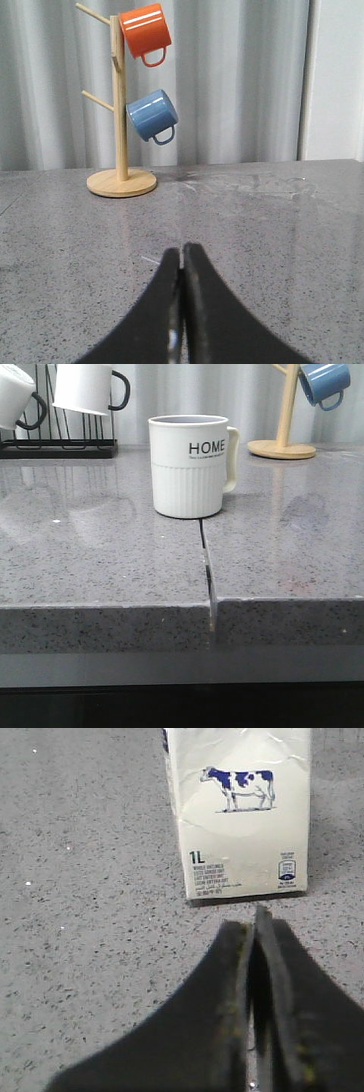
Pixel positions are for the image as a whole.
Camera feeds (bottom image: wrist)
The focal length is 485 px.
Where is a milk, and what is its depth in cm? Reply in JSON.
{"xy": [234, 765], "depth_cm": 25.0}
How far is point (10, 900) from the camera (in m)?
0.309
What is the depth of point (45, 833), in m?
0.372
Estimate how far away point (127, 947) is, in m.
0.274
